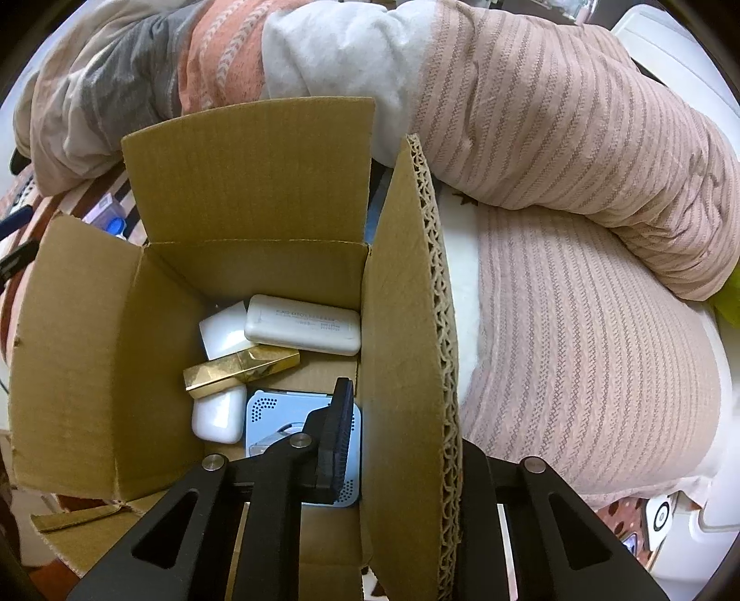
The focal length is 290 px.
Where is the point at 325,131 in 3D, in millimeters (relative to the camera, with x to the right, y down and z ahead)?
(-20, -73, 95)

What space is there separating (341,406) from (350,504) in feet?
0.39

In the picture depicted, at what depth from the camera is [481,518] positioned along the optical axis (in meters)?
0.05

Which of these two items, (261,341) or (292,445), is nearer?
(292,445)

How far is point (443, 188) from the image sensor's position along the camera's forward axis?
0.30 m

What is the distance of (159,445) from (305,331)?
0.445 ft

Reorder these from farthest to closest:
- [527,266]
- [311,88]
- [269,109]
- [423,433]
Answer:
[527,266] > [311,88] > [269,109] > [423,433]

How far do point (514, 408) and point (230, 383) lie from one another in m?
0.20

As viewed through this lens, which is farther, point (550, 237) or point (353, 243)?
point (550, 237)

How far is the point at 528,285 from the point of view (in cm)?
20.9

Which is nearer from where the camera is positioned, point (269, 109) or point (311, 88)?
point (269, 109)

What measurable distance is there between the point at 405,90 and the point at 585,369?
229mm

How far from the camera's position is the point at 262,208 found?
12.3 cm

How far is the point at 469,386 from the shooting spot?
0.22m

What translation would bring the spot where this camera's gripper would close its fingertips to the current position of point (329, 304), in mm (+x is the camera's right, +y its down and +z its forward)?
(-35, -45, 78)

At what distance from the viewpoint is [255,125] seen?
3.51 inches

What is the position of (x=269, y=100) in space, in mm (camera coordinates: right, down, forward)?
(-41, -84, 83)

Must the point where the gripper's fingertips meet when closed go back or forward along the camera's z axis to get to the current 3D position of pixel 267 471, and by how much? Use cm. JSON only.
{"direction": "back", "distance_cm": 6.5}

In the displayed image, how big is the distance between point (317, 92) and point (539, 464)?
0.836 feet

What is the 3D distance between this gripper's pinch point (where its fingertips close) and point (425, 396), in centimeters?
6.9

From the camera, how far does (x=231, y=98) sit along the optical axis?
19.1 centimetres

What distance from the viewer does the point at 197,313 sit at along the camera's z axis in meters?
0.19

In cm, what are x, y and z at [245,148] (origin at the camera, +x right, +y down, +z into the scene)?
(-5.4, -7.1, 9.6)

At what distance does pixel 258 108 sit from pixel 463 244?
0.23 meters

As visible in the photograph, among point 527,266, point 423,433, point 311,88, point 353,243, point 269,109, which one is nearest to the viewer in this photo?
point 423,433

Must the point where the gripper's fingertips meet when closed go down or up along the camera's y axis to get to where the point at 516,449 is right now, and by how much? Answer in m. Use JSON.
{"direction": "down", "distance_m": 0.049}

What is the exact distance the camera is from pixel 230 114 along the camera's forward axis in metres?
0.08
